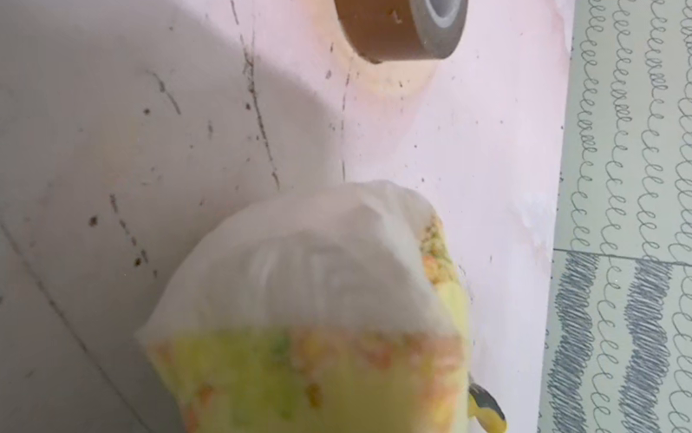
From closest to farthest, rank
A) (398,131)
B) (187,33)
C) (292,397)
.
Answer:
(292,397) → (187,33) → (398,131)

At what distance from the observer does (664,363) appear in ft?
1.681

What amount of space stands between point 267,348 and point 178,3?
81mm

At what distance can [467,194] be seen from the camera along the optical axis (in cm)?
30.0

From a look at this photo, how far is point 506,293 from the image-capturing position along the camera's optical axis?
1.234 feet

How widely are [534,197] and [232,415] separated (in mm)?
384

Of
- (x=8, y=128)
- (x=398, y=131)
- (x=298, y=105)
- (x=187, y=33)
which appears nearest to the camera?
(x=8, y=128)

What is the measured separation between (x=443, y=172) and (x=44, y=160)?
0.637 ft

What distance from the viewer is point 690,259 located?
1.688ft

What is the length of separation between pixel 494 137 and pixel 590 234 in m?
0.266

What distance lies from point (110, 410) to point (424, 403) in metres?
0.075

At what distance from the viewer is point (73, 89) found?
0.339 feet

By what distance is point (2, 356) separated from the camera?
10.0 centimetres

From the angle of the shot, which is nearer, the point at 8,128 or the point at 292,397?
the point at 292,397

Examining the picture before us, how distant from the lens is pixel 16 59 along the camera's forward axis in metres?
0.094

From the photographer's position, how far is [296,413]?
7.2 cm

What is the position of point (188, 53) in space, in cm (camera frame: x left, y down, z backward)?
(3.6, -3.5, -12.7)

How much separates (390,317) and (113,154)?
0.222 ft

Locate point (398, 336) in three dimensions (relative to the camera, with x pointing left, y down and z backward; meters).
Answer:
(-0.006, 0.013, -0.075)

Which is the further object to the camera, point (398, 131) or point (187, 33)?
point (398, 131)

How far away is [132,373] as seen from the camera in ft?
0.409

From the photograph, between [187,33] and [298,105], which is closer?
[187,33]

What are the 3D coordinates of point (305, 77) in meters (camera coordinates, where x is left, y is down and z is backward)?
(0.012, -0.039, -0.168)
